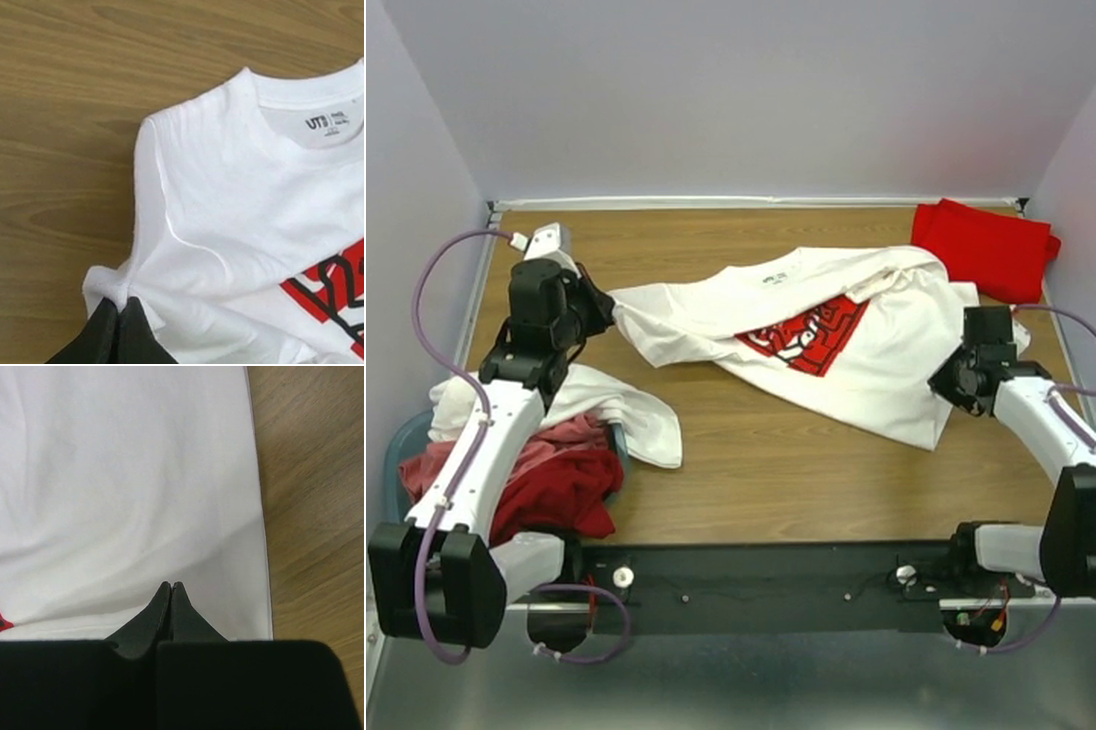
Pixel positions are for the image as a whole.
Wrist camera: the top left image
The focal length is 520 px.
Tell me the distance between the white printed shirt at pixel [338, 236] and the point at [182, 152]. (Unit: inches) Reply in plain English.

Straight-line distance, the white printed shirt at pixel [338, 236] to the point at [182, 152]: 5.7 inches.

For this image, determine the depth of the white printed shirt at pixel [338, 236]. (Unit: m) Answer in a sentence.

The distance from the camera to the white printed shirt at pixel [338, 236] is 0.423 metres.

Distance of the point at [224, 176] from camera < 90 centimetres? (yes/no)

yes

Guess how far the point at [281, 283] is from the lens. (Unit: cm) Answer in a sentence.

In camera coordinates, the point at [281, 283] has a depth of 41.4 centimetres.

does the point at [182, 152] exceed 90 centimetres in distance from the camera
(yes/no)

no

